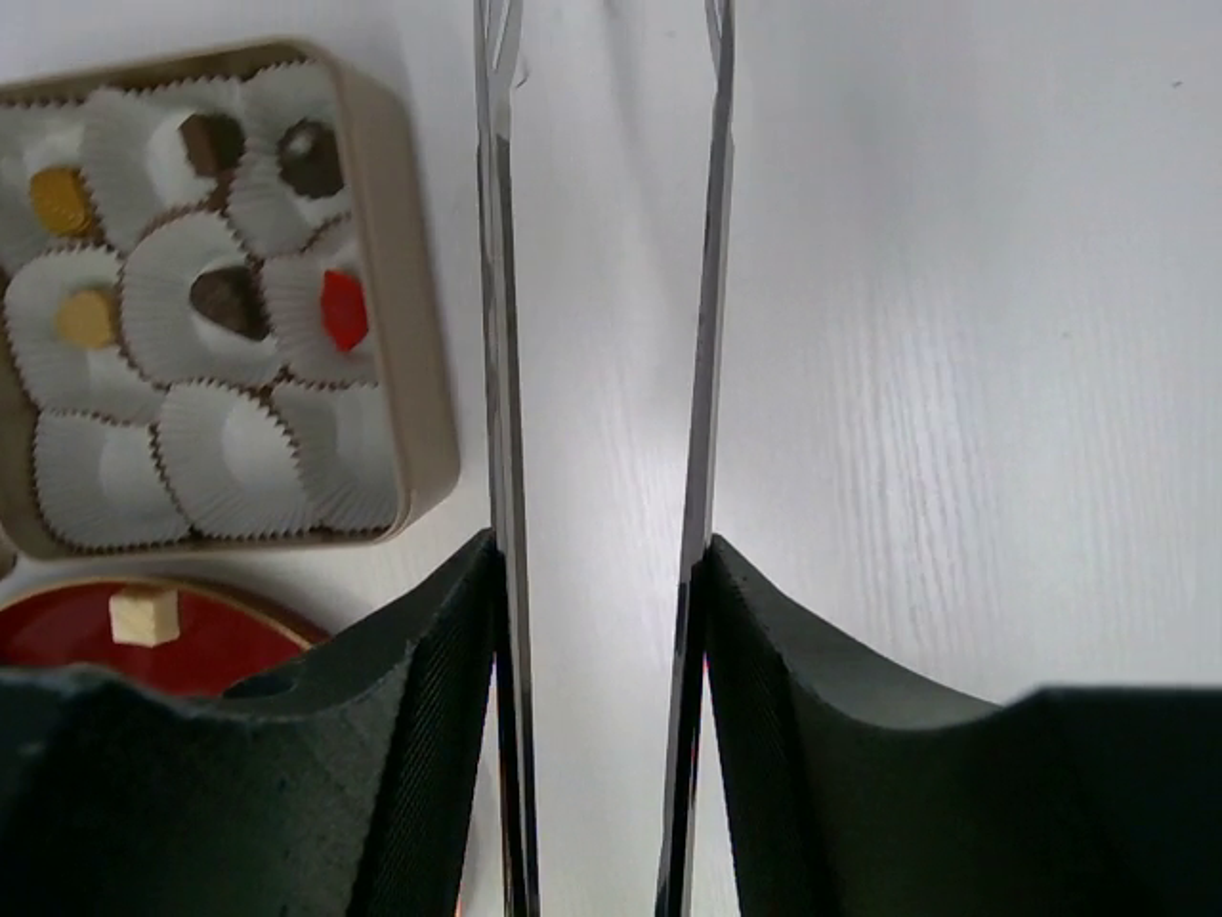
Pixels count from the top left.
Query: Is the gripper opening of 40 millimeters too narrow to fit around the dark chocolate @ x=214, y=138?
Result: No
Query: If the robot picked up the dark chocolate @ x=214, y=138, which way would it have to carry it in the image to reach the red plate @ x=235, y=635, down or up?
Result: down
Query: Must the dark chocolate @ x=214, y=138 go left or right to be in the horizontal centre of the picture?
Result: right
